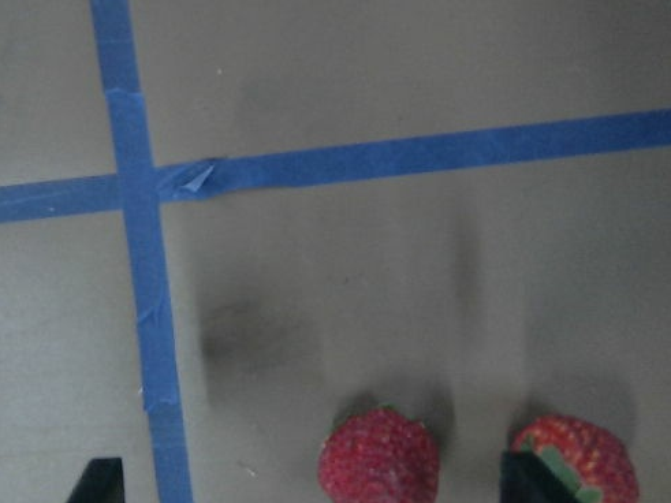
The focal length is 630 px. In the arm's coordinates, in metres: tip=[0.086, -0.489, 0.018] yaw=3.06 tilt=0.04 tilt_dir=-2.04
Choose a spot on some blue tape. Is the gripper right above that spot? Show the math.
Blue tape: at (141, 205)
Where the gripper would land: (302, 438)
Offset right in the picture ≈ -0.043 m
Offset up in the picture ≈ 0.069 m
Picture right, in the arm's axes = (cos(yaw), sin(yaw)) = (cos(3.06), sin(3.06)) = (-0.997, 0.082)
Picture up, in the arm's axes = (-sin(yaw), cos(yaw)) = (-0.082, -0.997)
Move = offset right · picture right + offset up · picture up = -0.043 · (-0.997, 0.082) + 0.069 · (-0.082, -0.997) = (0.037, -0.072) m
New position = tip + move = (0.086, -0.489) + (0.037, -0.072) = (0.123, -0.561) m
Length of the move = √(0.037² + (-0.072)²) = 0.081 m
Lined up (within 0.02 m)? 0.081 ≥ 0.02, so no
